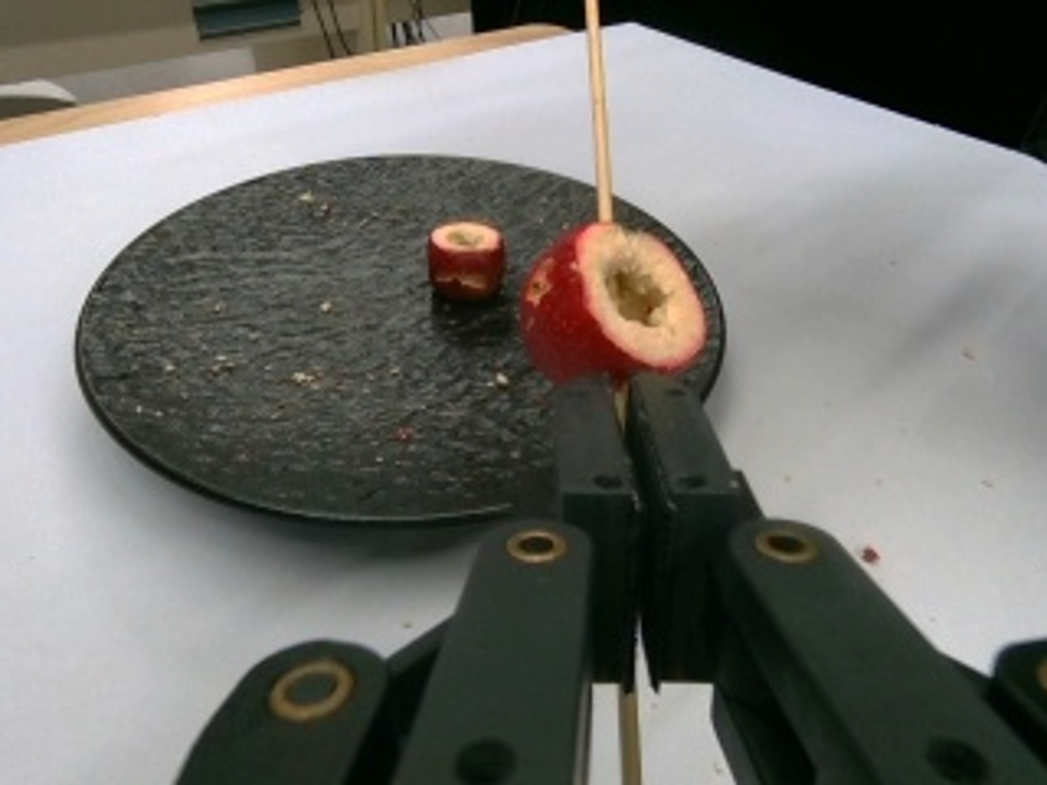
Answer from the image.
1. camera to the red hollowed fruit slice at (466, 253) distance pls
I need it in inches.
~9.9 in.
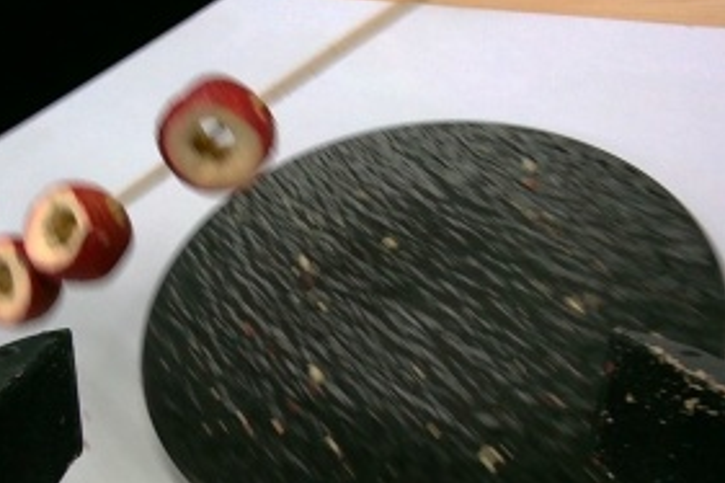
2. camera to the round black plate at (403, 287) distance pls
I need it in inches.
~8.9 in.
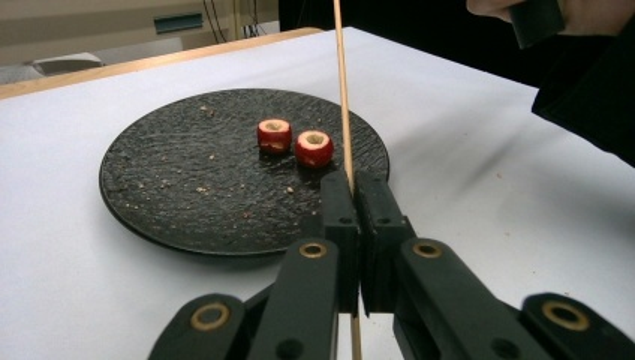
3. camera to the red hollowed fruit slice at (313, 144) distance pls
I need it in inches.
~10.1 in.
